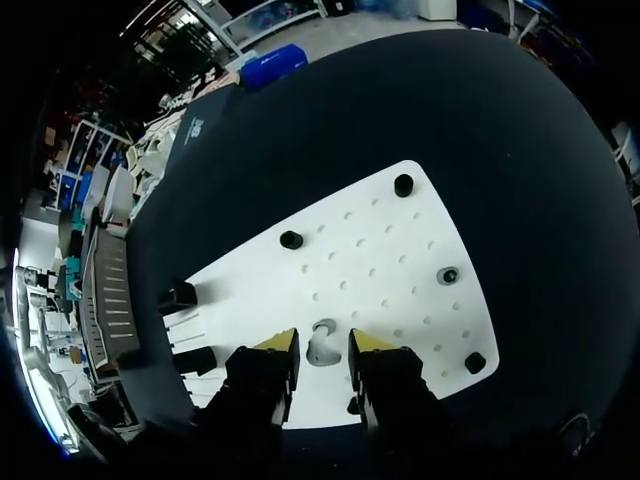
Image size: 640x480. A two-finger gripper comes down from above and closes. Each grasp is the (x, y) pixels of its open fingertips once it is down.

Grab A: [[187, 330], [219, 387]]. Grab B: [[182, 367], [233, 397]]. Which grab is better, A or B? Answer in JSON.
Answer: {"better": "A", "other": "slips"}

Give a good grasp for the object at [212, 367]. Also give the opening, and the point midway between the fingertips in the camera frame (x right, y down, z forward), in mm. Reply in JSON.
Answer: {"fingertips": [[193, 337], [210, 382]], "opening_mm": 47, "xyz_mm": [-116, 103, 154]}

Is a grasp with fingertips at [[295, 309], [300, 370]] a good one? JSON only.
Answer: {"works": false, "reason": "misses"}

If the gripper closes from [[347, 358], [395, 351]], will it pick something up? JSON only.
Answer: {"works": false, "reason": "misses"}

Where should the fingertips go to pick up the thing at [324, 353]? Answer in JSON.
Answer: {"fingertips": [[302, 344], [348, 344]]}

